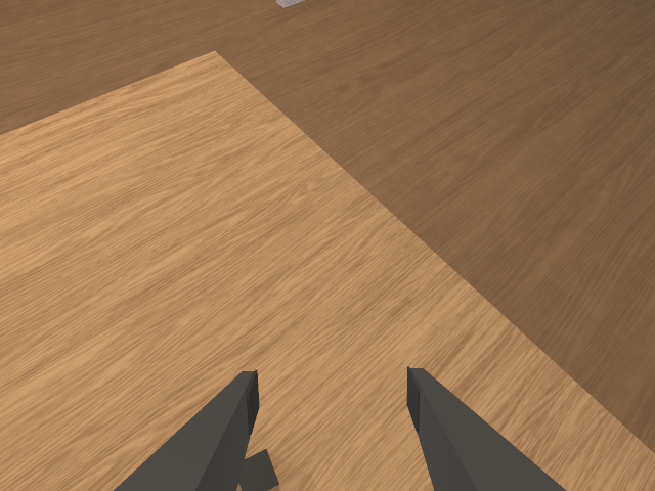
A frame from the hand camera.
- In this image, is the block at x=258, y=473 over 600mm away from the camera?
a: Yes
b: No
- b
- distance from camera to the surface at x=155, y=113?
a: 345mm
b: 587mm
c: 203mm
d: 998mm
- b
- What's the depth to the surface at x=612, y=20?
a: 856mm
b: 1370mm
c: 2192mm
- c
- What distance is the surface at x=300, y=137 from the camera at?
a: 597mm
b: 1094mm
- a
- Please report the distance between the lens and the surface at x=248, y=3.
a: 1859mm
b: 889mm
- a
